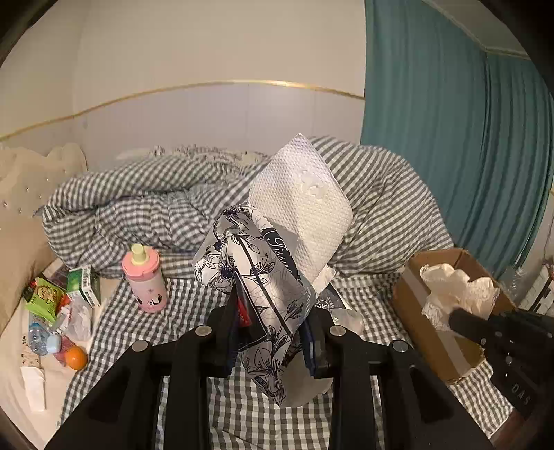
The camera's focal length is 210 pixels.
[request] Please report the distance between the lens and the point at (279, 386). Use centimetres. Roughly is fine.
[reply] Approx. 9 centimetres.
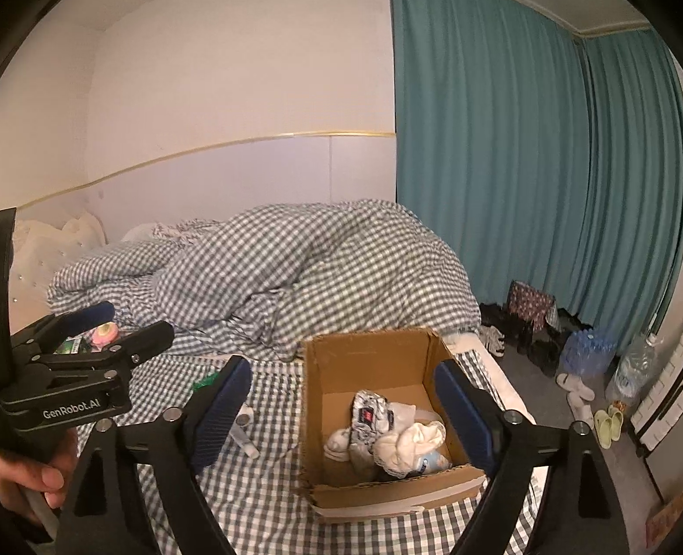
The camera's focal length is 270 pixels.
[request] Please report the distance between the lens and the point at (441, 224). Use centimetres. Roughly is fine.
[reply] Approx. 144 centimetres.
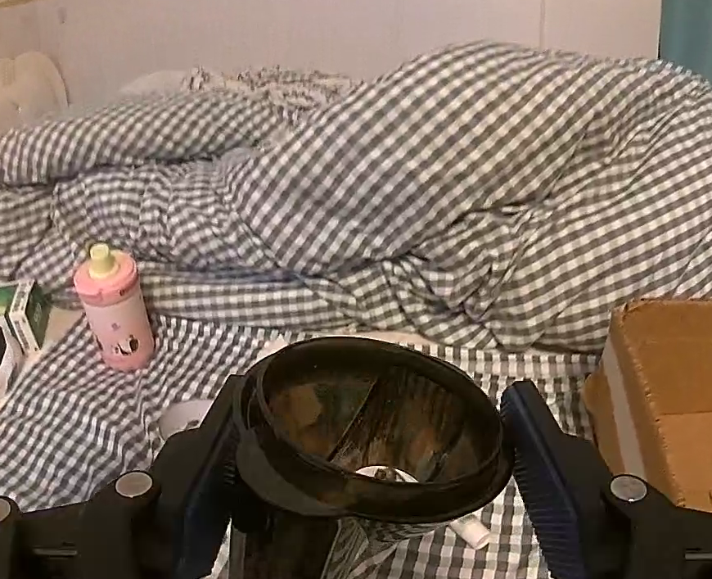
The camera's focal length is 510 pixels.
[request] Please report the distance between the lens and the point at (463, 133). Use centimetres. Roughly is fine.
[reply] Approx. 50 centimetres.
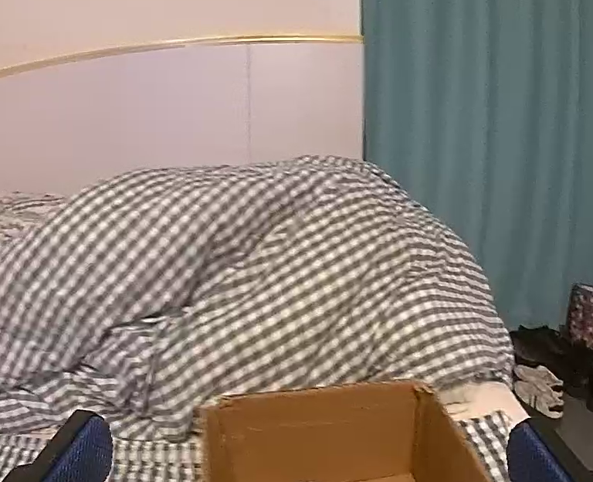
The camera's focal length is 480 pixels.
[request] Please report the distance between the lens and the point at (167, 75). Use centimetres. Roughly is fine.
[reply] Approx. 128 centimetres.
